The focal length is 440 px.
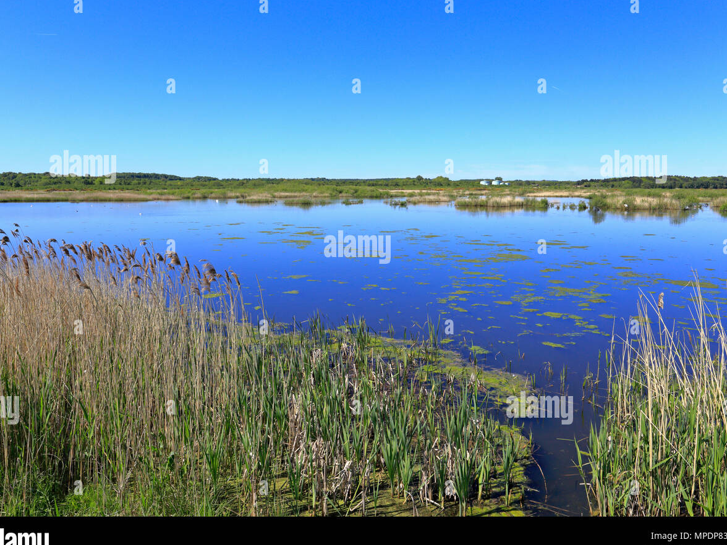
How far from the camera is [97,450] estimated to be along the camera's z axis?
11.2ft

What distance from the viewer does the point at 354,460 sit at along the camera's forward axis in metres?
3.33

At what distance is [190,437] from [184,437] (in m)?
0.25

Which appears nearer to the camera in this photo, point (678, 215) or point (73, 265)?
point (73, 265)

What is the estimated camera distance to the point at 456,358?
6283 mm

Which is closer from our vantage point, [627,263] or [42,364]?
[42,364]

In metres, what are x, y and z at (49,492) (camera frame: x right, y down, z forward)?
(-2.25, 1.57, 3.09)

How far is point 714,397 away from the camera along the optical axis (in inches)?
139

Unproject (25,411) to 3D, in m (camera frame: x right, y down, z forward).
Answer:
(-2.78, 1.15, 3.55)

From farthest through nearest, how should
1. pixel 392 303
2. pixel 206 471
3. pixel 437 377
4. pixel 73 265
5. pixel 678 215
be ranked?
pixel 678 215, pixel 392 303, pixel 73 265, pixel 437 377, pixel 206 471

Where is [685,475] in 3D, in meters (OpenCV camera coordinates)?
(2.42, 1.52, 3.31)

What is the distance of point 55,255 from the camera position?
250 inches

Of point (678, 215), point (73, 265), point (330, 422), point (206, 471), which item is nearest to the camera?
point (206, 471)

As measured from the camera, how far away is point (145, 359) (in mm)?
4019

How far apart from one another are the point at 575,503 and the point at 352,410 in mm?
1934

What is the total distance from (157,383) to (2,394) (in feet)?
3.73

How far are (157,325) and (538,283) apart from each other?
9.14m

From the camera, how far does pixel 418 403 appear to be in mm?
4521

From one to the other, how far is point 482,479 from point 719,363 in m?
2.28

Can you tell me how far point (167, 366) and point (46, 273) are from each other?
3225 millimetres

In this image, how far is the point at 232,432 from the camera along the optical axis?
148 inches

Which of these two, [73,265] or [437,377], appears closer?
[437,377]

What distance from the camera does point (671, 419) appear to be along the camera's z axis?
368cm
